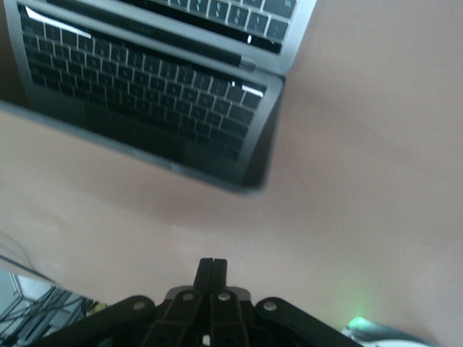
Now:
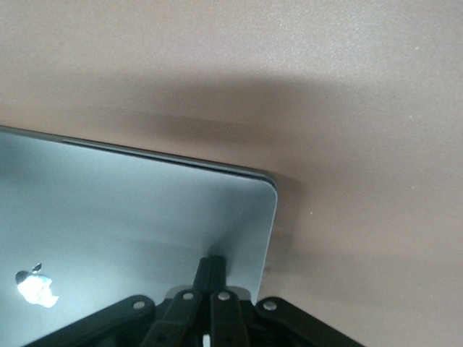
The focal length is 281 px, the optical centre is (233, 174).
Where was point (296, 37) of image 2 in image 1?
out of view
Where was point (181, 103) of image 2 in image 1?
out of view
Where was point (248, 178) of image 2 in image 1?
out of view
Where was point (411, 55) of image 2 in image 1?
out of view
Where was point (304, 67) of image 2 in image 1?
out of view
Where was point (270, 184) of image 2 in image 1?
out of view
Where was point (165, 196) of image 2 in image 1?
out of view
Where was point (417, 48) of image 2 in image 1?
out of view
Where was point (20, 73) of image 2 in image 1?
out of view
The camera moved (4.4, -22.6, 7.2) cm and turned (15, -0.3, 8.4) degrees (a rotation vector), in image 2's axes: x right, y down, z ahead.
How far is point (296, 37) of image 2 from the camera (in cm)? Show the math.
Same point in image 1: out of view, so can't triangulate
Estimated depth ~ 13.0 cm
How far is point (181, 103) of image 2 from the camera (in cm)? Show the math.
Same point in image 1: out of view, so can't triangulate
Estimated depth ~ 14.7 cm
